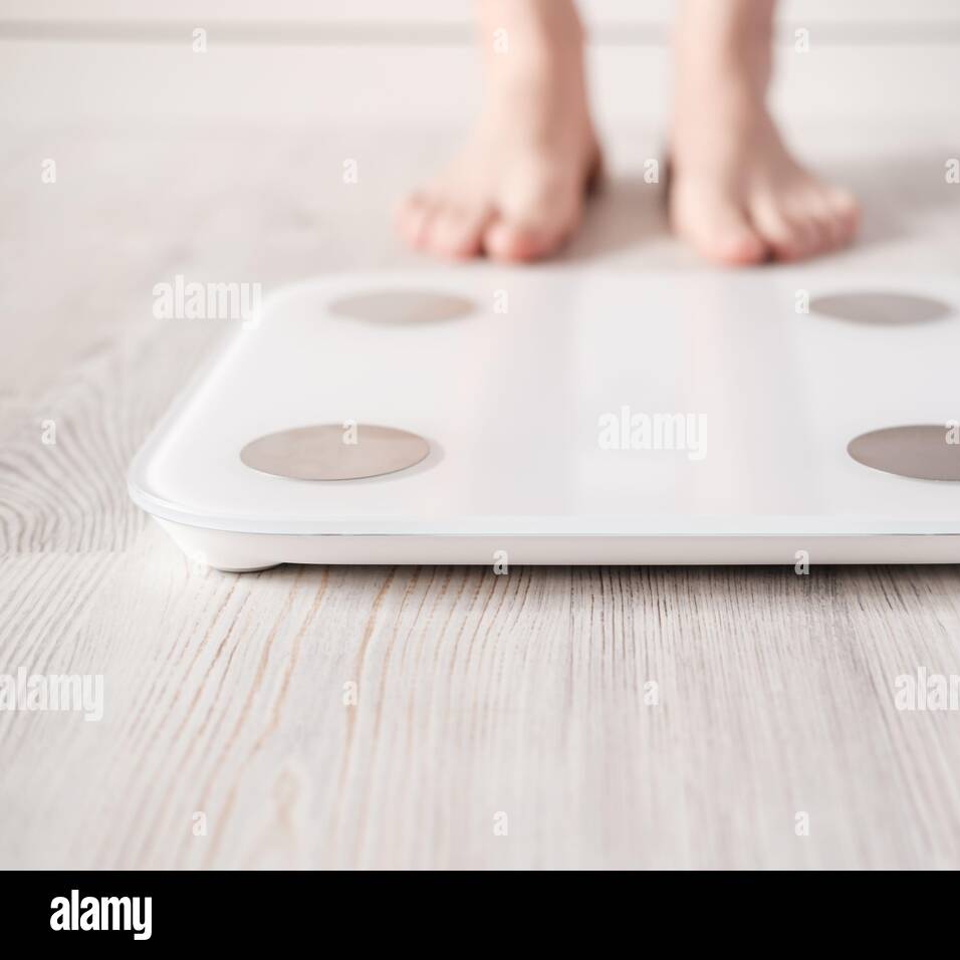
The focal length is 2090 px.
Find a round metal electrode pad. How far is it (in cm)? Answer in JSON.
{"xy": [334, 452], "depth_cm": 62.7}
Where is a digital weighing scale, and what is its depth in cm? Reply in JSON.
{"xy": [639, 422], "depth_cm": 65.2}
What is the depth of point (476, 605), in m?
0.602
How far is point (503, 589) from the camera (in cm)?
60.9
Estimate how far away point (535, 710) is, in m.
0.560
